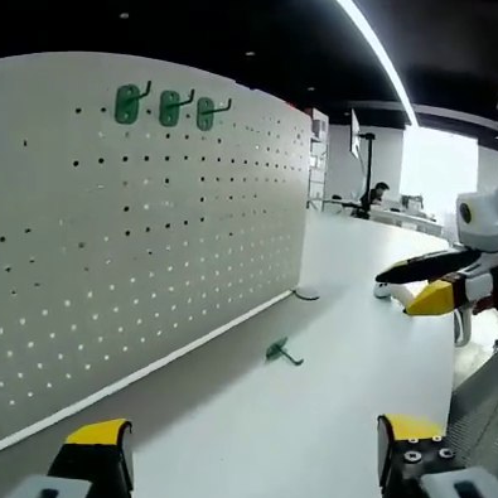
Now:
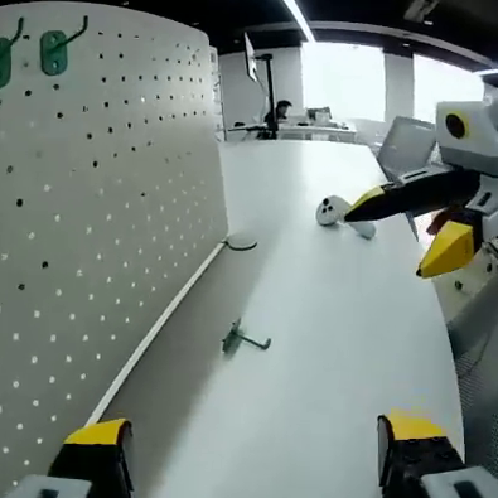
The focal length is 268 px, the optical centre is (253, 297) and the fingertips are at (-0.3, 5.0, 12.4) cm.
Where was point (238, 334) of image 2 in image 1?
[281, 349]
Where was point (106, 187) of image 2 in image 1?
[206, 218]
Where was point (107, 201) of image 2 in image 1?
[204, 228]
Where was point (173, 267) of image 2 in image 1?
[238, 296]
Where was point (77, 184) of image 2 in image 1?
[181, 210]
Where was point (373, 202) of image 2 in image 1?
[402, 269]
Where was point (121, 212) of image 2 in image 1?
[211, 240]
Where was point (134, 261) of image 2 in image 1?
[210, 278]
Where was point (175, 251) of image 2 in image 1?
[243, 285]
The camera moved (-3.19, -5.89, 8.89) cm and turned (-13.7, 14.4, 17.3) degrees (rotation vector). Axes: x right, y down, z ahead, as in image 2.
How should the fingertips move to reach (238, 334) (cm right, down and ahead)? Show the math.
In image 1: (281, 349)
Lens distortion: small
Without the rotation = (281, 349) rotated by (13.7, -14.4, -17.3) degrees = (218, 285)
Shift in y = 285 - 334 = -49 px
Pixels from centre = 285 - 297 = -12 px
Depth = (focal length * move down - pixels from centre * move ahead) / shift = (268 * (-5.89) - (-12) * 8.89) / (-49) = (-1578.52 - (-106.68)) / (-49) = -1471.84 / (-49) = 30.0 cm
Right of the camera = (x - centre x) * depth / focal length = (238 - 253) * 30.0 / 268 = -1.7 cm
Down from the camera = (y - centre y) * depth / focal length = (334 - 297) * 30.0 / 268 = 4.1 cm
From the fingertips = (right, down, depth) - fingertips = (-1.7, 4.1, 30.0) - (-0.3, 5.0, 12.4) = (-1.4, -0.9, 17.6) cm
Is that point where the fingertips would close? no
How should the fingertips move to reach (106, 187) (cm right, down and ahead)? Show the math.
In image 1: (206, 218)
Lens distortion: too large to triangulate
Depth ≈ 19.5 cm
Right of the camera ≈ -12.9 cm
Down from the camera ≈ -9.7 cm
From the fingertips = (right, down, depth) - fingertips = (-12.9, -9.7, 19.5) - (-0.3, 5.0, 12.4) = (-12.6, -14.7, 7.1) cm
Is that point where the fingertips would close? no
